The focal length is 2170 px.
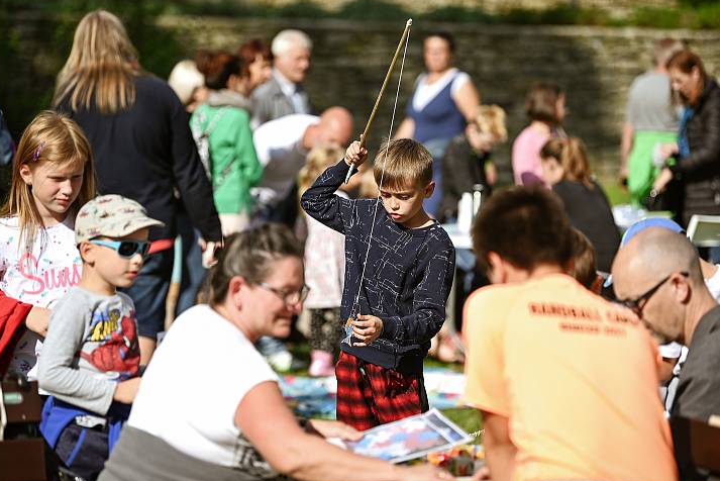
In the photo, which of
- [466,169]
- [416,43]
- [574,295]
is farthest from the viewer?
[416,43]

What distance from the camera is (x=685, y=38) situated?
37.6 meters

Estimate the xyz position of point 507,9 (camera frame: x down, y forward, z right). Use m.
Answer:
(-4.54, 42.70, 2.90)

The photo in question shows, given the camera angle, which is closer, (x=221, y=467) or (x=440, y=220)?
(x=221, y=467)

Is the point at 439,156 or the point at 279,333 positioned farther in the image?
the point at 439,156

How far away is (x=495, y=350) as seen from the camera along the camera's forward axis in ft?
17.9

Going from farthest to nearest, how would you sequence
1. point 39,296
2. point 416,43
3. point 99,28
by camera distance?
point 416,43, point 99,28, point 39,296

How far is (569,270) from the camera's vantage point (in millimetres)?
5816

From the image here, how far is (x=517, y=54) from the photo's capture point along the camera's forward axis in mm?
37052

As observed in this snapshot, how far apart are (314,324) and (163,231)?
12.5 feet

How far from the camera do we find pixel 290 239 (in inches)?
234

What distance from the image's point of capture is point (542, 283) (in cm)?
553

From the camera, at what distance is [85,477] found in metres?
7.03

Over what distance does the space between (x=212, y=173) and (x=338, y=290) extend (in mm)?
1361

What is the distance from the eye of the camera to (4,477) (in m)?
6.40

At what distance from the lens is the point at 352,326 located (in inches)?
302

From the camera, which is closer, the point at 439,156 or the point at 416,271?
the point at 416,271

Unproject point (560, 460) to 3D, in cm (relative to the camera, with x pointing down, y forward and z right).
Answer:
(53, 526, 49)

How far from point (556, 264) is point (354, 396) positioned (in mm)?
2871

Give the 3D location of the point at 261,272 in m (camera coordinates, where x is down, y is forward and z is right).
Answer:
(0.09, 5.84, -0.27)

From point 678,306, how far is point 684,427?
1.85ft

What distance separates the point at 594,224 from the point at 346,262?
202 inches

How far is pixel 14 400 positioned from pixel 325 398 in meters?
6.73
